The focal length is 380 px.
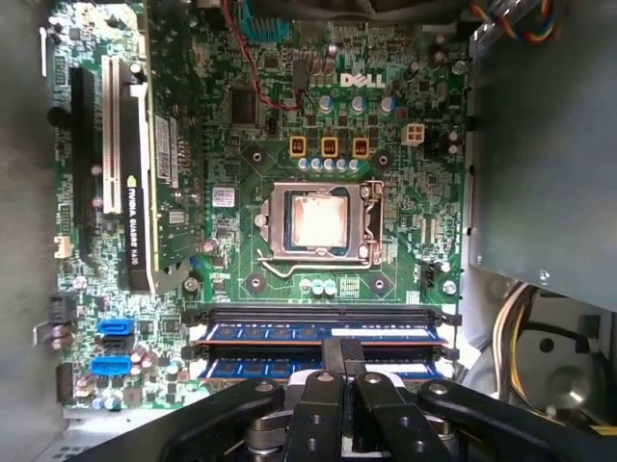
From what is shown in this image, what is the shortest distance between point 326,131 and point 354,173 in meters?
0.030

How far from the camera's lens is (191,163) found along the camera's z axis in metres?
0.199

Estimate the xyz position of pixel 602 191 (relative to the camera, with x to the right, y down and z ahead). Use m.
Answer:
(0.105, -0.016, 0.135)

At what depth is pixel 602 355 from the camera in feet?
0.812

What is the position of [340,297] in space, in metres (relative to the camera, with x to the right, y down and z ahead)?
(0.019, 0.038, 0.232)

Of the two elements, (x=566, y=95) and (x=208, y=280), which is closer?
(x=566, y=95)

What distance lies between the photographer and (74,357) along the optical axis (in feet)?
0.759

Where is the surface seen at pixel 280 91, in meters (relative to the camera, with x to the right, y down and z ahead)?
(-0.017, -0.084, 0.224)

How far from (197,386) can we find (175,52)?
0.617 ft

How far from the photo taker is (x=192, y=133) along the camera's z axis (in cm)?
20.0

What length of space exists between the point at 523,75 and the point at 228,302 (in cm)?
19.9

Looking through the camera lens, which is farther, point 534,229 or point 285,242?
point 285,242

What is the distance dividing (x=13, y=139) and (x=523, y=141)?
0.845 ft

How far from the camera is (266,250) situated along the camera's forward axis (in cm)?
22.9

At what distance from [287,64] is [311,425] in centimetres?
19.8

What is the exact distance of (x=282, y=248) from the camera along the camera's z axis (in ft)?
0.744

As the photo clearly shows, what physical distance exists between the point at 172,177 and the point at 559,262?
0.171 metres

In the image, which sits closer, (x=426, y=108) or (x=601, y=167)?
(x=601, y=167)

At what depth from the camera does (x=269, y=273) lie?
0.230 meters

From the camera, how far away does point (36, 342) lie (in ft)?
0.691

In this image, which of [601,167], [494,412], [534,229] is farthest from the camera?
[534,229]

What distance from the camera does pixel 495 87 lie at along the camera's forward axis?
21.1 centimetres

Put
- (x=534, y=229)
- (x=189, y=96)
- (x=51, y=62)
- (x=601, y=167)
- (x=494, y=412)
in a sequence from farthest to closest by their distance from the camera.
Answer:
(x=51, y=62)
(x=189, y=96)
(x=534, y=229)
(x=601, y=167)
(x=494, y=412)
